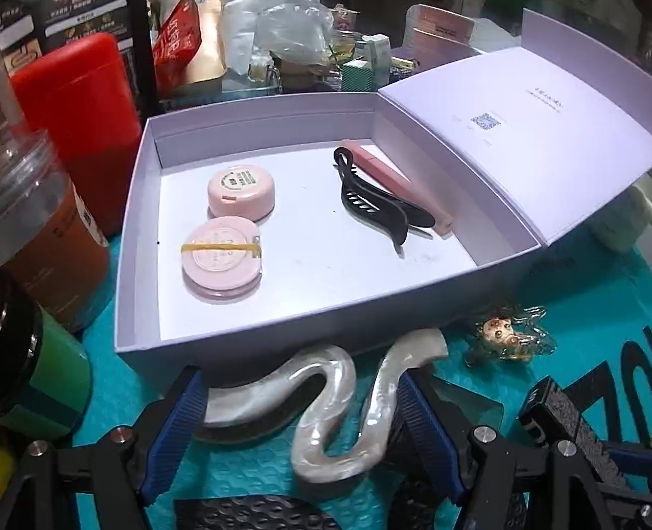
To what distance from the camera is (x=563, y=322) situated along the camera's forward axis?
0.191 m

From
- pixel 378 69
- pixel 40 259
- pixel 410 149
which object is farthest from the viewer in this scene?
pixel 378 69

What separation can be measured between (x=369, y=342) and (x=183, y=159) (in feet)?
0.767

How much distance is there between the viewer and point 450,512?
0.361 ft

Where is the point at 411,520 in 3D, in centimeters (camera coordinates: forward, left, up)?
(10.8, -4.4, -11.9)

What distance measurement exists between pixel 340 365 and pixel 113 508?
0.099m

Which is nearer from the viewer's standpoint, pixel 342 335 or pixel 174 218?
pixel 342 335

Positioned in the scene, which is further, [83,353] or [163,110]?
[163,110]

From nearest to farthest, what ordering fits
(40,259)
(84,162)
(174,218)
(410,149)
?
(40,259)
(84,162)
(174,218)
(410,149)

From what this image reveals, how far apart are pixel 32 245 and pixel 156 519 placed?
0.151 meters

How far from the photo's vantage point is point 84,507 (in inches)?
3.41

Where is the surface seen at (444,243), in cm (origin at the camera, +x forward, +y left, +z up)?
(22.6, -9.0, 1.7)

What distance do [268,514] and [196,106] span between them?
0.380 meters

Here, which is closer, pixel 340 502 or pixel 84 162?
pixel 340 502

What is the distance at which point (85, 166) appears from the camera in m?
0.158

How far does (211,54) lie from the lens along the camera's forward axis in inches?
10.83

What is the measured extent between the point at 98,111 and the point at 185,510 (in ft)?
0.786

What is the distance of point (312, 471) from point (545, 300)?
216mm

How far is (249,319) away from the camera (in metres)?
0.169

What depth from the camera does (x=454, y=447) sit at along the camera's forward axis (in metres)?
0.067

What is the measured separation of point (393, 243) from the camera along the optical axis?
22.0 cm

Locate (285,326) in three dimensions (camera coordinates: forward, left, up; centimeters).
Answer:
(11.2, 1.5, -2.3)

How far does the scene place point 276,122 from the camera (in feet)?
0.893
